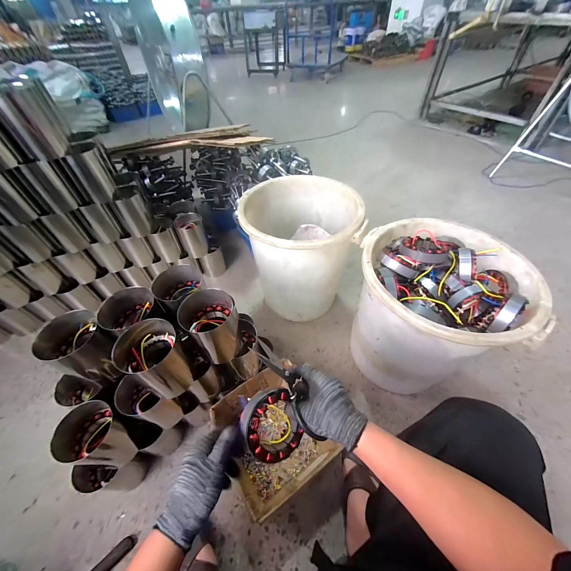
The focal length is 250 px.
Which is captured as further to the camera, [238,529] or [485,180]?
[485,180]

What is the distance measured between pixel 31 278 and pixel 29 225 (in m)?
0.226

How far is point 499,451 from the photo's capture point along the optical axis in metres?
0.376

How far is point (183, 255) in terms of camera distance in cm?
114.2

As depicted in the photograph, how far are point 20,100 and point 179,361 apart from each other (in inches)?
31.43

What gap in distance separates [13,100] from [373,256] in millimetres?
1043

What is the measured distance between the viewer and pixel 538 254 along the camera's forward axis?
138.2 cm

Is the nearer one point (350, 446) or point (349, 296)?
point (350, 446)

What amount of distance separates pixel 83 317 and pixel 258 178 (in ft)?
2.693

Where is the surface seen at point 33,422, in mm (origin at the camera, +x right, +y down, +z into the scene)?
(-859, 467, 843)

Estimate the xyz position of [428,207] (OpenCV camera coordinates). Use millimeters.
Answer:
(933, -510, 1617)

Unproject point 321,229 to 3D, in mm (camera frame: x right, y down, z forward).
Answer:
(154, -239, 1057)

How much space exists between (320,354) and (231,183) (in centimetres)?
85.0

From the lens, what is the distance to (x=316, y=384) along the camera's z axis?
417mm

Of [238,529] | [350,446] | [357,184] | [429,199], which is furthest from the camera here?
[357,184]

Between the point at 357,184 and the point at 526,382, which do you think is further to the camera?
the point at 357,184

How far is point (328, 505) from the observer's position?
688 millimetres

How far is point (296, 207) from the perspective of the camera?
1017 mm

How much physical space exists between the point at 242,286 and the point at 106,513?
0.876 meters

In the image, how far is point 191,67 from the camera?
4.461ft

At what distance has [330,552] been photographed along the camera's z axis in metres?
0.633

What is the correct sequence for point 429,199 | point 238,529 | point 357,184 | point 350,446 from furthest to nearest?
point 357,184 > point 429,199 > point 238,529 > point 350,446

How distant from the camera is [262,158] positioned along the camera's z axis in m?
1.093
